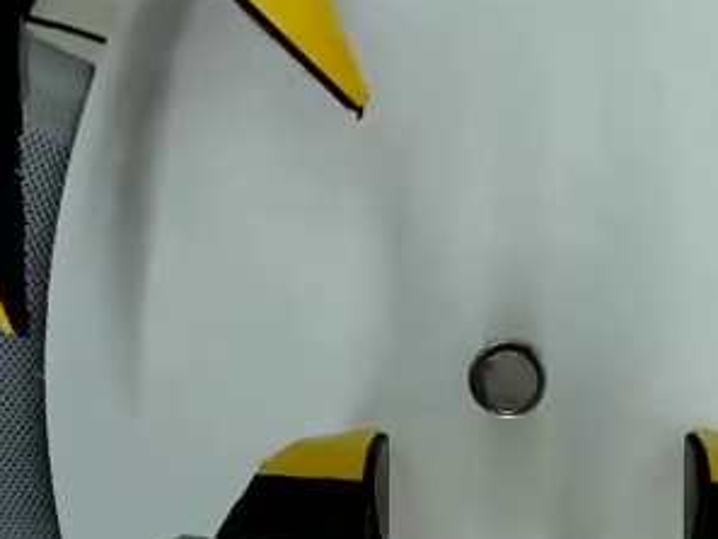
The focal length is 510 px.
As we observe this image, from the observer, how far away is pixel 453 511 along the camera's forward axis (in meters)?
0.14

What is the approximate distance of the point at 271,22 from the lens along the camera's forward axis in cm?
10.1

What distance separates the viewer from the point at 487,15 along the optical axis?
165mm

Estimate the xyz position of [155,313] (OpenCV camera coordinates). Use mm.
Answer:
(-80, 18, 189)

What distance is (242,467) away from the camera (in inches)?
6.61

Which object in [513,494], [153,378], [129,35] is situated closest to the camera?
[513,494]

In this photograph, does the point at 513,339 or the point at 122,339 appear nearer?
the point at 513,339

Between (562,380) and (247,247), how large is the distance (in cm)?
11.3

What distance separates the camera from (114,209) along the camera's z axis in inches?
8.07

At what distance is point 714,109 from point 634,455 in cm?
11.7

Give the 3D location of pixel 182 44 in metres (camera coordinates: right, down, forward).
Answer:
(-0.087, -0.097, 0.210)

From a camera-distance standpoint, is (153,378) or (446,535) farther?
(153,378)

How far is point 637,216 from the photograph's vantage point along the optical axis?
0.14 metres

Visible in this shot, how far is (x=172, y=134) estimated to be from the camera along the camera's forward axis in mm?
201

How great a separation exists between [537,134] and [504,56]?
0.106 feet

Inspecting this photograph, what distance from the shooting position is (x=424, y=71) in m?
0.17

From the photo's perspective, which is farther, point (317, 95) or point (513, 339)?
point (317, 95)

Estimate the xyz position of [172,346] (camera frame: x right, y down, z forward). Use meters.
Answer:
(-0.072, 0.029, 0.184)

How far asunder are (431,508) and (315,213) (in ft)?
0.33

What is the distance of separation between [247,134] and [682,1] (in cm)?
17.2

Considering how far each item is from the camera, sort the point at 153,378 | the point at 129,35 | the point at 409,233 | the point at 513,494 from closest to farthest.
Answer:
the point at 513,494
the point at 409,233
the point at 153,378
the point at 129,35

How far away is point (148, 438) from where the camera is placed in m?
0.18

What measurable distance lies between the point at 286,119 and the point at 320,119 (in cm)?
1.4
